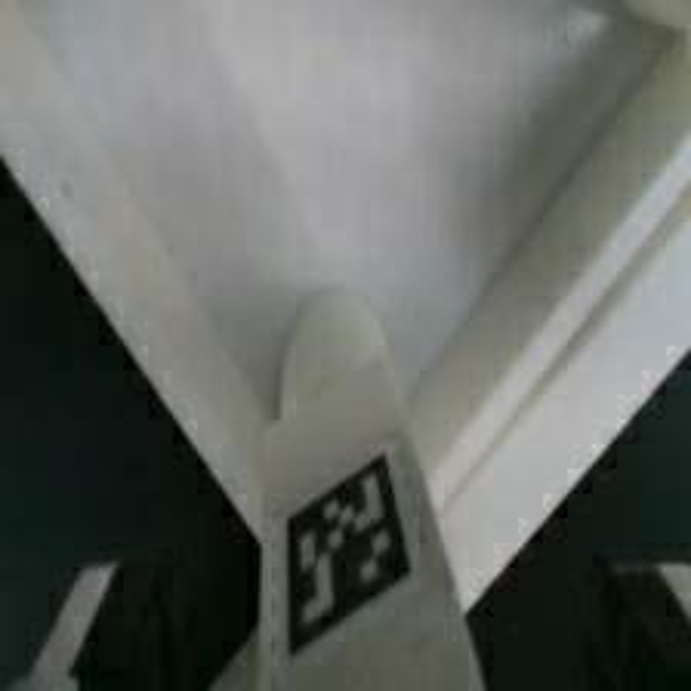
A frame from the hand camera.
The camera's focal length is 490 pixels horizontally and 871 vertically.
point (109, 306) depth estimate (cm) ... 11
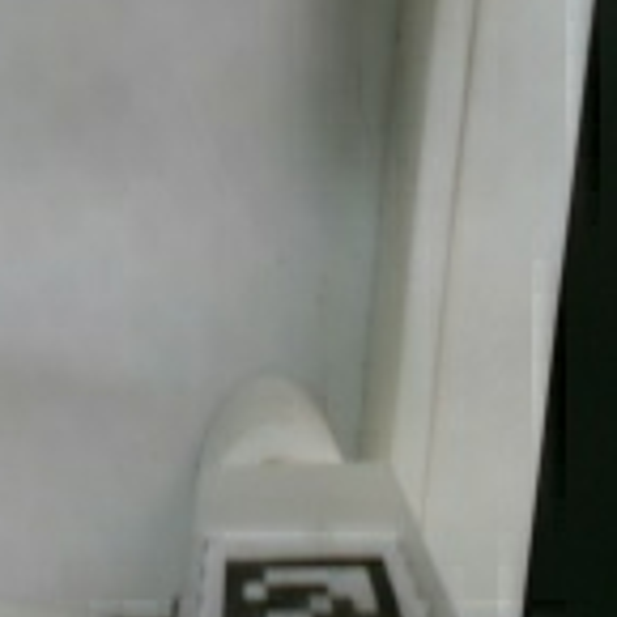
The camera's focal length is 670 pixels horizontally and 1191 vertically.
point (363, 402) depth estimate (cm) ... 15
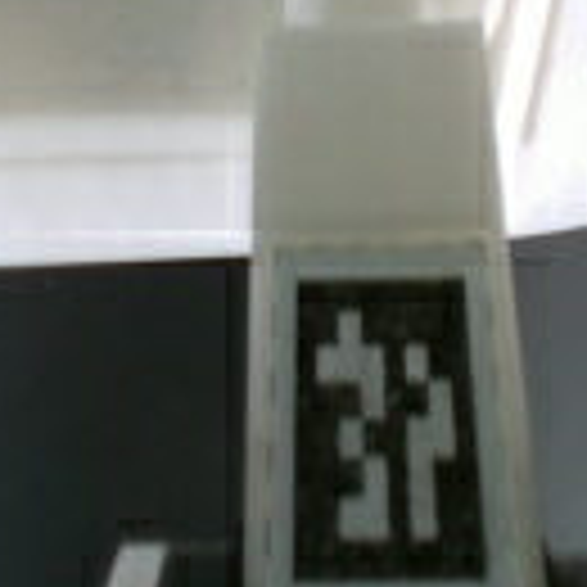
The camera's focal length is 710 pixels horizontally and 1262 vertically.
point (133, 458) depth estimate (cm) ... 28
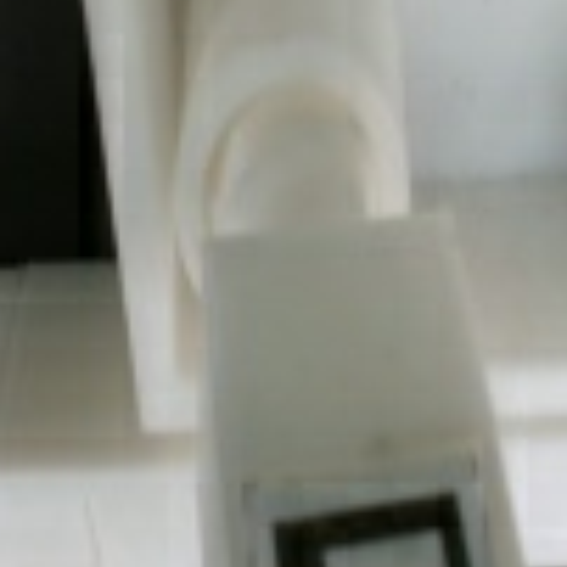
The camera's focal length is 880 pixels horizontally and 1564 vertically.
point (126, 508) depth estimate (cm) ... 16
